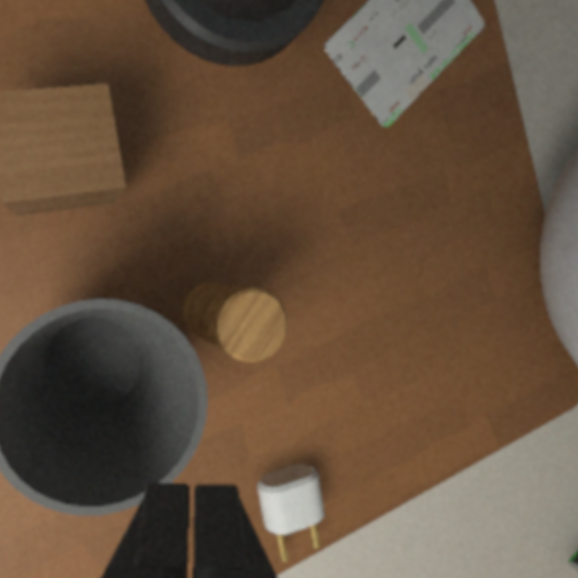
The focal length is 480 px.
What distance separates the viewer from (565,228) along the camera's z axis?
0.266 meters

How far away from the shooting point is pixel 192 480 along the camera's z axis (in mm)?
239

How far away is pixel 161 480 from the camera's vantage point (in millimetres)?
155

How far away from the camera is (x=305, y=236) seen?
0.259 m

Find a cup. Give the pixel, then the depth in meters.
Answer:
[94, 406], 0.212 meters

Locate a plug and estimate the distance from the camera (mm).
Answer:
(291, 503), 242 mm

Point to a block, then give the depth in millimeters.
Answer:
[54, 147], 159 millimeters

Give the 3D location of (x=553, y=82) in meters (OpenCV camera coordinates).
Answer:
(0.148, -0.121, 0.323)

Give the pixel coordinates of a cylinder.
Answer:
(236, 319)

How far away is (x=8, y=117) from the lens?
15.2cm

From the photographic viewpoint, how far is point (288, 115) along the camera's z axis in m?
0.251

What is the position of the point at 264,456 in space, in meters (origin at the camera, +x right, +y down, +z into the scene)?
(-0.016, 0.089, 0.256)

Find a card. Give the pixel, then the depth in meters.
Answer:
(404, 34), 0.276 meters

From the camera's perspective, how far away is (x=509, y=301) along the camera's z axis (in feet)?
1.046

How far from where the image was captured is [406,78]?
0.913 feet
